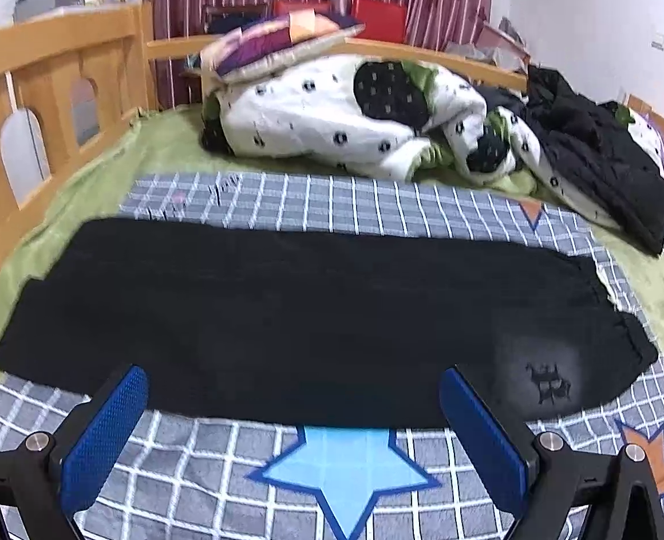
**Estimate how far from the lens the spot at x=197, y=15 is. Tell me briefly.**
The spot at x=197, y=15 is at a depth of 170.6 centimeters.

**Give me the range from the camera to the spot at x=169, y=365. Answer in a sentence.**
From the lens, the spot at x=169, y=365 is about 33.1 centimeters away.

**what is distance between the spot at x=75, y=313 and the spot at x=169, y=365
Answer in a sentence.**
A straight line from the spot at x=75, y=313 to the spot at x=169, y=365 would be 15.0 centimeters long.

